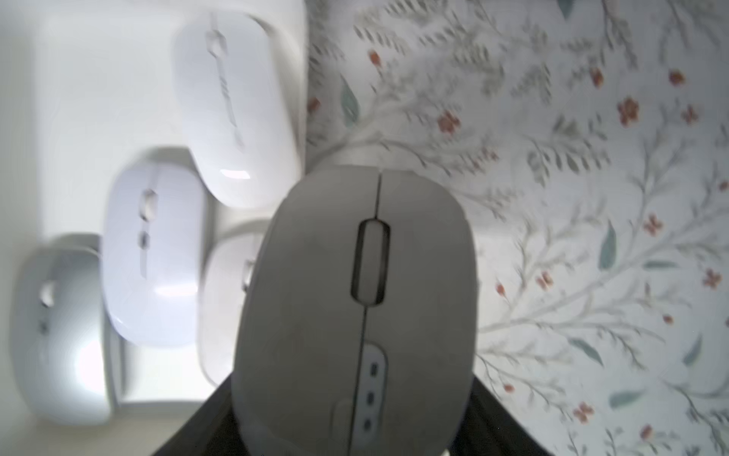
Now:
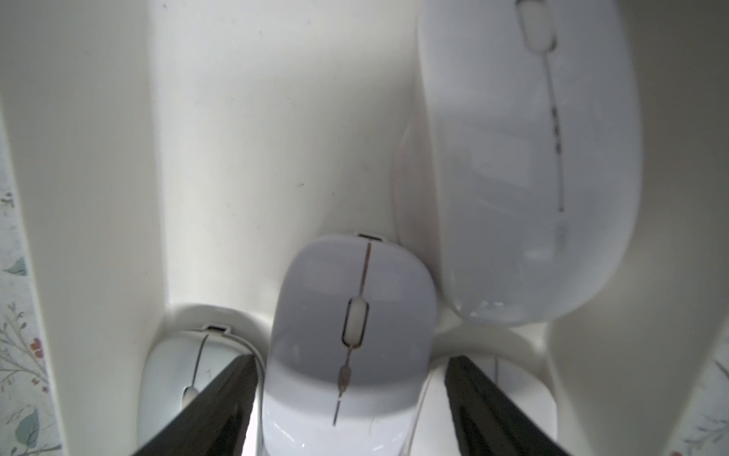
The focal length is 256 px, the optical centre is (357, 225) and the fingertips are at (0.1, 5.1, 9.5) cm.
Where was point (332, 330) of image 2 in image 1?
[134, 208]
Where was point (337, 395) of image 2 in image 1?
[140, 248]
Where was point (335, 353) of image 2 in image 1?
[137, 223]
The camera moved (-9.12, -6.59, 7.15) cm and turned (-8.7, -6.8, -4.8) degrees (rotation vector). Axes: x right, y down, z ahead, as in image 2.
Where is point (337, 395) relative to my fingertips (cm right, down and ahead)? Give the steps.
Match in image 1: (140, 248)
Lens distortion: small
Corrected for the turn = (140, 248) rotated by (8.7, 6.8, 4.8) degrees = (188, 193)
Disparity in y = 193 - 395 = -202 px
Pixels from centre = 193 - 225 = -32 px
Depth = (focal length * move down - pixels from centre * move ahead) / disparity = (256 * (-6.59) - (-32) * 7.15) / (-202) = (-1687.04 - (-228.8)) / (-202) = -1458.24 / (-202) = 7.2 cm
Right of the camera ~ -0.5 cm
Down from the camera ~ 4.5 cm
From the fingertips = (right, down, depth) - fingertips = (-0.5, 4.5, 7.2) - (0.1, 5.1, 9.5) = (-0.6, -0.6, -2.3) cm
Would the fingertips close on that exact spot? maybe
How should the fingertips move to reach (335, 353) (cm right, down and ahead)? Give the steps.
Match in image 1: (137, 223)
Lens distortion: small
Corrected for the turn = (137, 223) rotated by (8.7, 6.8, 4.8) degrees = (184, 170)
Disparity in y = 170 - 353 = -183 px
Pixels from centre = 170 - 225 = -55 px
Depth = (focal length * move down - pixels from centre * move ahead) / disparity = (256 * (-6.59) - (-55) * 7.15) / (-183) = (-1687.04 - (-393.25)) / (-183) = -1293.79 / (-183) = 7.1 cm
Right of the camera ~ -0.6 cm
Down from the camera ~ 3.3 cm
From the fingertips = (right, down, depth) - fingertips = (-0.6, 3.3, 7.1) - (0.1, 5.1, 9.5) = (-0.7, -1.8, -2.4) cm
Would the fingertips close on that exact spot? no
